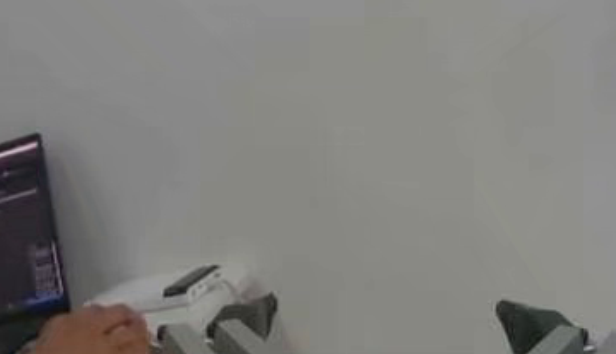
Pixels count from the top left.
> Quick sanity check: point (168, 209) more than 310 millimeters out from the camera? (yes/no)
yes
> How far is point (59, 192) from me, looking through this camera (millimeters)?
Roughly 814 millimeters from the viewpoint.
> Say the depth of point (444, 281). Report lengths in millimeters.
Maybe 691 millimeters.
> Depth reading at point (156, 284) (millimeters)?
Estimated at 735 millimeters.
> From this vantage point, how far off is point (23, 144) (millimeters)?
The depth is 805 millimeters.
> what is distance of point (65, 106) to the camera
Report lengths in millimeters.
Point (65, 106) sits about 792 millimeters away.
